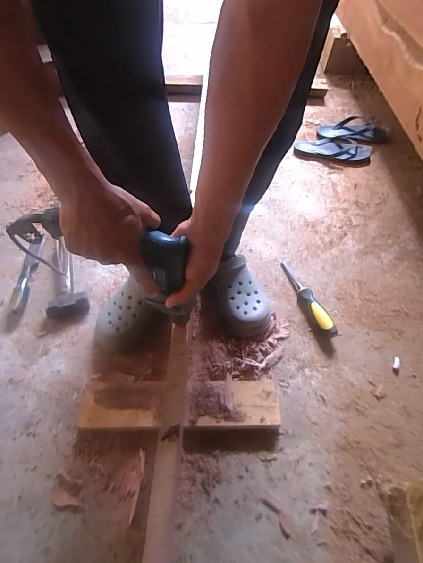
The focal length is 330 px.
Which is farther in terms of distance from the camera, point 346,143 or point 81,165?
point 346,143

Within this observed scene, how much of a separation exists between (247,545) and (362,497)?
210 millimetres

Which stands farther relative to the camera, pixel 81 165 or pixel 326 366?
pixel 326 366

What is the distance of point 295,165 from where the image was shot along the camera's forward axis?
3.630 feet

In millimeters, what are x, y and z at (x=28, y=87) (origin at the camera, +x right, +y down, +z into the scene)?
(-155, -164, 278)

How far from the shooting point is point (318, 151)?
3.805 feet

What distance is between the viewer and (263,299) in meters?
0.726

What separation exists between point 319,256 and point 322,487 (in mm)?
530

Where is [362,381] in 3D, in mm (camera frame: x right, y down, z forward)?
(309, 205, 674)

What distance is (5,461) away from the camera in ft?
1.889

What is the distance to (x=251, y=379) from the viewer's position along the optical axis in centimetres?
64.6

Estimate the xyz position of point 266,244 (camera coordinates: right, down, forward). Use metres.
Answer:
(0.150, -0.100, 0.890)

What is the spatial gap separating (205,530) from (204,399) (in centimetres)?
19.9

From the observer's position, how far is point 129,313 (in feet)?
2.257

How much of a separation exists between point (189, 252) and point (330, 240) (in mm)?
604

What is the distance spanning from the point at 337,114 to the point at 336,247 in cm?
76.3

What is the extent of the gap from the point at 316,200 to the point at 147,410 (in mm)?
772

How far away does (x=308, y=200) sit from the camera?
101.0cm

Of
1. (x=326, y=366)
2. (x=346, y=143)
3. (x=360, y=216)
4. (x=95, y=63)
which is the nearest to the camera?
(x=95, y=63)

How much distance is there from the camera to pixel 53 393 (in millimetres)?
643

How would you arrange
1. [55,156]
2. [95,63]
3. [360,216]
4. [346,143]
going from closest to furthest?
1. [55,156]
2. [95,63]
3. [360,216]
4. [346,143]

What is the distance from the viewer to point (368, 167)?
3.678ft
